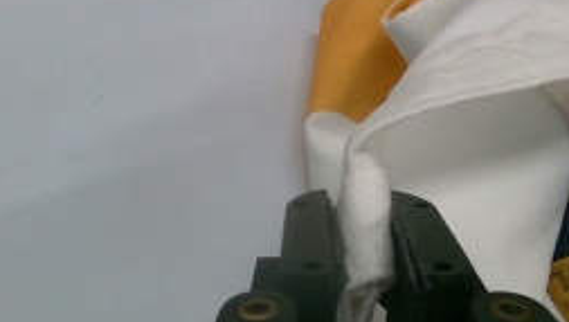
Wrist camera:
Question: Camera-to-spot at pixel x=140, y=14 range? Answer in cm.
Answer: 21.0

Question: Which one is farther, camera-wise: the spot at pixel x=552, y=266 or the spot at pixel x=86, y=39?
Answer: spot at pixel x=86, y=39

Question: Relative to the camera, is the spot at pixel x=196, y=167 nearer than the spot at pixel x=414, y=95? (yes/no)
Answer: no

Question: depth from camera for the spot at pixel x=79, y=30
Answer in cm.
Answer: 19.6

